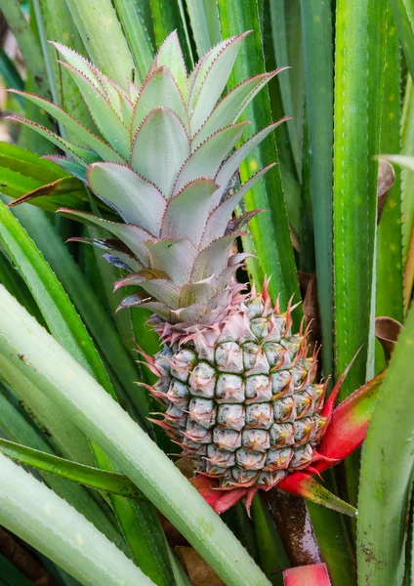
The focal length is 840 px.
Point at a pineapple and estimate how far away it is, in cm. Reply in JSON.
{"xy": [195, 259], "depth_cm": 54.5}
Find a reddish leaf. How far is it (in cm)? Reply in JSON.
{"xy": [349, 424], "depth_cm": 57.0}
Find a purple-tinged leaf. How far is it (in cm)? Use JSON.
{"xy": [74, 127], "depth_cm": 52.7}
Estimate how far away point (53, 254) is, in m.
0.711
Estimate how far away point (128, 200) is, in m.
0.532
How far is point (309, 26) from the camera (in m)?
0.651
